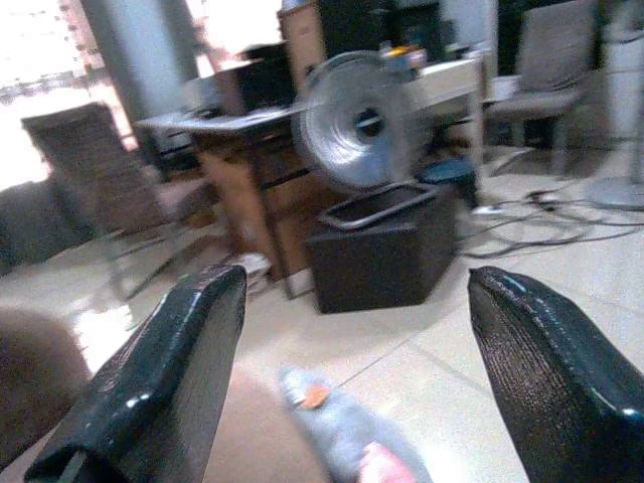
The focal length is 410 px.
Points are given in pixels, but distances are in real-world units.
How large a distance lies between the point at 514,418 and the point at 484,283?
0.092ft

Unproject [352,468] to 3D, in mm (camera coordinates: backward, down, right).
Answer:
(-572, 317, 37)

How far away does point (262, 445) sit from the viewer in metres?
0.589

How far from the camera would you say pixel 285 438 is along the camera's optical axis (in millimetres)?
615

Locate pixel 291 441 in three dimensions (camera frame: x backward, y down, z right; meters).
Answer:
(-0.613, 0.299, -0.052)

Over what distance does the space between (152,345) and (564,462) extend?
69 mm

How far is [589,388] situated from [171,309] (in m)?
0.069

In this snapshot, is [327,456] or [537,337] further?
[327,456]

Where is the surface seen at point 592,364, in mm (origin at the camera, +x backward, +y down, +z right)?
(-62, 19, 40)

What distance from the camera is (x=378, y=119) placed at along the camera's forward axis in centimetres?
124.8

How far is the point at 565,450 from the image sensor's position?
0.065 metres

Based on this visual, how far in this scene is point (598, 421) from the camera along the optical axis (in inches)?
2.28

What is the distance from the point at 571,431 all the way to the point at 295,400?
0.674 m

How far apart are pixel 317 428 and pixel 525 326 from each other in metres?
0.627

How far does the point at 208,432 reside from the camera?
75 mm

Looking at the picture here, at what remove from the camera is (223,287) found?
86mm

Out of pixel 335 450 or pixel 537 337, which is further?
pixel 335 450

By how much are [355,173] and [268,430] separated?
83.3cm

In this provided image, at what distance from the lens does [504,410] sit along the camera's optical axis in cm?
8.7

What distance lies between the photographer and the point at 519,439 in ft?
0.265

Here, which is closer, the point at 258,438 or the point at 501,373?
the point at 501,373
